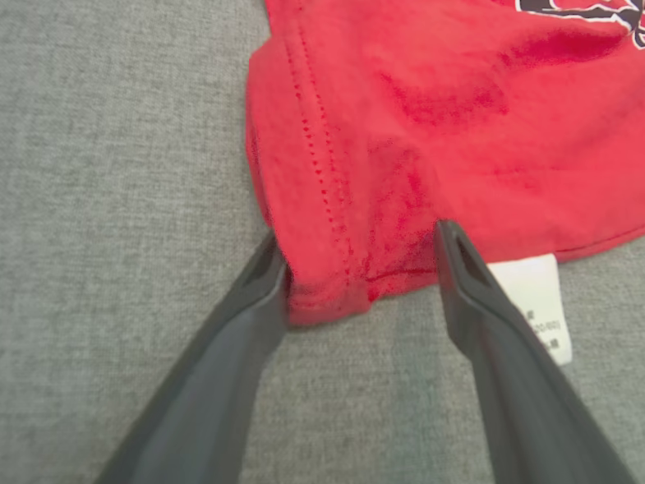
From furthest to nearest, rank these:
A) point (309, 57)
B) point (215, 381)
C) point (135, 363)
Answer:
1. point (309, 57)
2. point (135, 363)
3. point (215, 381)

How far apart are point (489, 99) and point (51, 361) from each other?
15.0 cm

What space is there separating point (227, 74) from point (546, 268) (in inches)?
4.60

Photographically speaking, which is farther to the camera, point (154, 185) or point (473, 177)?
point (473, 177)

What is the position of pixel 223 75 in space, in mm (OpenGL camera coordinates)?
(-32, 54, -127)

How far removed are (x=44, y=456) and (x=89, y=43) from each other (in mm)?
110

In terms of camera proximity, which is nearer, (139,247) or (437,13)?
(139,247)

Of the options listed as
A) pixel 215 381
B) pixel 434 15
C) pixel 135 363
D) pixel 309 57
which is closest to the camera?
pixel 215 381

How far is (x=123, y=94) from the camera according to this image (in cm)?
11.5

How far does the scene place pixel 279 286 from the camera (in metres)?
0.085

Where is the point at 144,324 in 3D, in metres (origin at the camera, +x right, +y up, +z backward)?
(-0.039, -0.018, -0.093)

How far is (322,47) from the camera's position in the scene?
0.370 feet

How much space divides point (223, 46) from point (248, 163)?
0.050 meters

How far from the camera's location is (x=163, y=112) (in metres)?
0.115

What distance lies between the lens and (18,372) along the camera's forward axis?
0.084 m

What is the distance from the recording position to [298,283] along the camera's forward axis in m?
0.090

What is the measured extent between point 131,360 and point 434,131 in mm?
109

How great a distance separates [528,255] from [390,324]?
0.051m

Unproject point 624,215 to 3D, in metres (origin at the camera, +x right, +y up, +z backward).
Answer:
(0.108, 0.009, -0.133)

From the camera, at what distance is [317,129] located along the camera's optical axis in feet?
0.336

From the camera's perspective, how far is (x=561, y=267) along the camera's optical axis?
12.5cm

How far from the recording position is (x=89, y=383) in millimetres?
87

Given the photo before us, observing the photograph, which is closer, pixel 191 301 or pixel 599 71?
pixel 191 301
